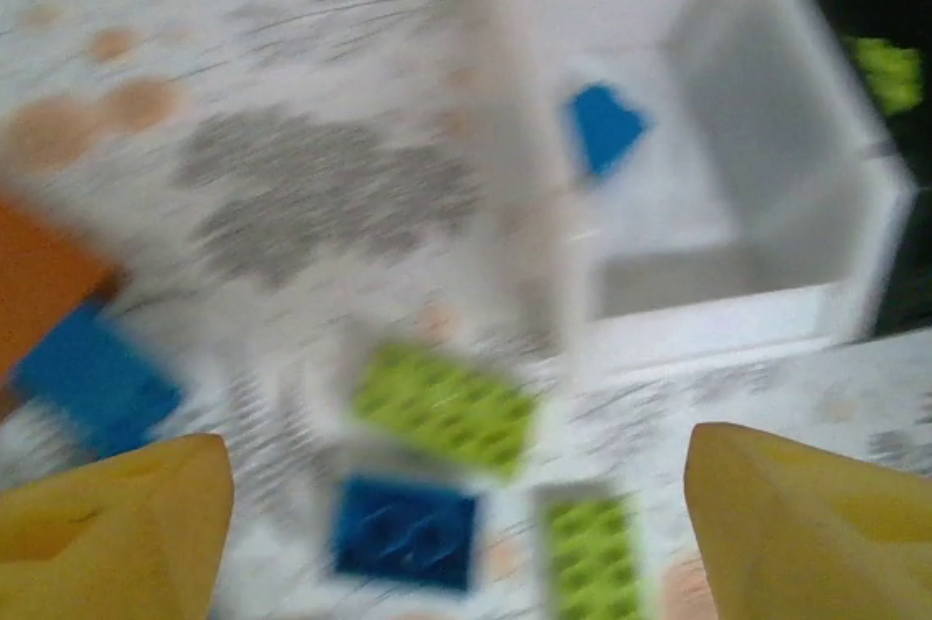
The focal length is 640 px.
Straight-line distance, gripper fingertips to the small blue plastic brick in millimetres? 131 millimetres
